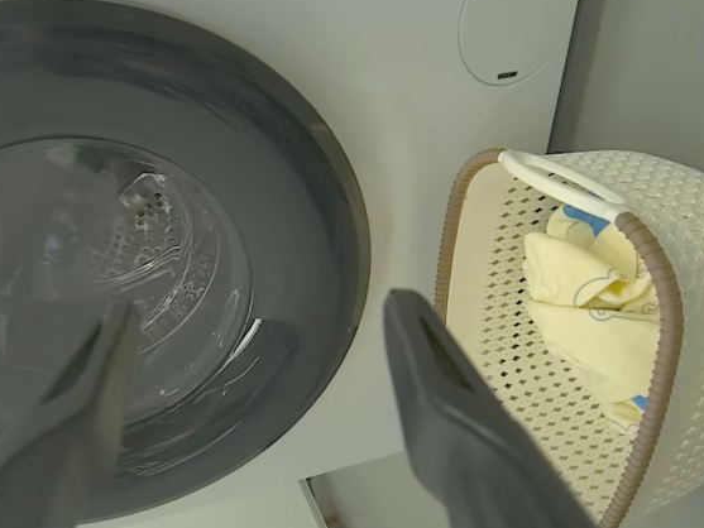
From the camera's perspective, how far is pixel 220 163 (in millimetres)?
443

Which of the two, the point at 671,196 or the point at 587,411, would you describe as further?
the point at 587,411

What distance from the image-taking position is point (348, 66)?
18.29 inches

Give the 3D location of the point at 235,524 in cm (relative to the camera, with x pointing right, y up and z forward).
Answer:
(-26.1, -58.1, 141.1)

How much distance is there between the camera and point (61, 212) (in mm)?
471

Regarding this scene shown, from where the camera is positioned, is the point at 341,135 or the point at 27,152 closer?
the point at 27,152

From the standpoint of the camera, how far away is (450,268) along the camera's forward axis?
580 millimetres

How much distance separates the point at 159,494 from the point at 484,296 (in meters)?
0.358

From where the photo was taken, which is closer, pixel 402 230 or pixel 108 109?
pixel 108 109

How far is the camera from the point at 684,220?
407 millimetres

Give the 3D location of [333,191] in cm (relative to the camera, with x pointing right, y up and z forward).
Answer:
(-1.5, 5.4, 47.4)

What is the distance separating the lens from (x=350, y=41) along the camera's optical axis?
45.5 centimetres

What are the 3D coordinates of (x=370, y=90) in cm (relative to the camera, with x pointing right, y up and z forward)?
(1.4, 13.3, 48.4)

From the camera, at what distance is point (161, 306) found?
1.828 feet

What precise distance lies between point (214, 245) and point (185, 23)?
215mm

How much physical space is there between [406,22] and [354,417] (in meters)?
0.403

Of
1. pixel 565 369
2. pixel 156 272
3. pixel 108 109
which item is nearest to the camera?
pixel 108 109

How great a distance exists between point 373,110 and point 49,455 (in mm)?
445

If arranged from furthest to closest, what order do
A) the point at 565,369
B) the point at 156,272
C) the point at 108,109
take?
the point at 565,369, the point at 156,272, the point at 108,109

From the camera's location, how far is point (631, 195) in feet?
1.373

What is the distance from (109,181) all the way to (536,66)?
36.1 cm

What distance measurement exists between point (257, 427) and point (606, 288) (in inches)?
12.69

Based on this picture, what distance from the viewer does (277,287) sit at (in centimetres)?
52.8
